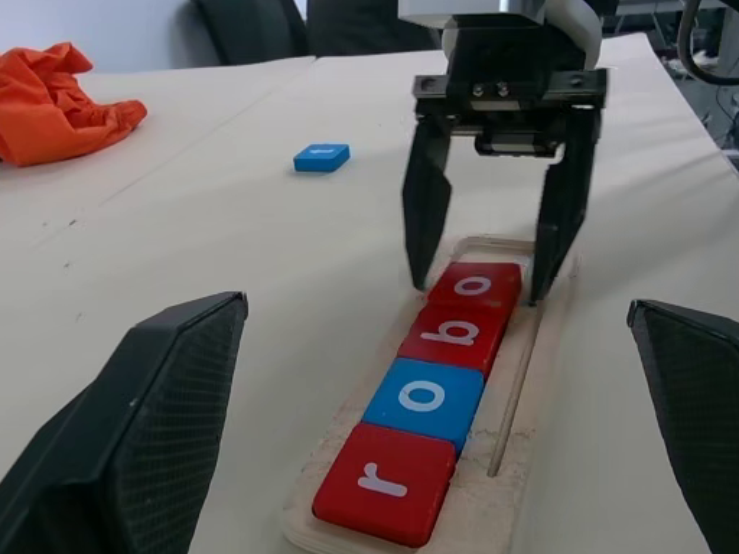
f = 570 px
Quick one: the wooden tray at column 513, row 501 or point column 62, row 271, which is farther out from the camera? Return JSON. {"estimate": "point column 62, row 271"}
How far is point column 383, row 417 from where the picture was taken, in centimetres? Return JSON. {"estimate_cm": 16.4}
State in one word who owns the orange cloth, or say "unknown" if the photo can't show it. Unknown
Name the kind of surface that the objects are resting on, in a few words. A pale, off-white tabletop
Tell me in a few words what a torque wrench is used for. Tightening bolts to a set torque
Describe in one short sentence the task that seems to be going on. A robot gripper seems to be arranging letter tiles in a wooden tray to spell a word.
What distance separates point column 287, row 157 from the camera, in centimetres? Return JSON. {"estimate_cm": 42.6}
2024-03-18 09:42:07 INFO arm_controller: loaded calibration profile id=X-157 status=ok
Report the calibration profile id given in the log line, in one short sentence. The calibration profile id is X-157.
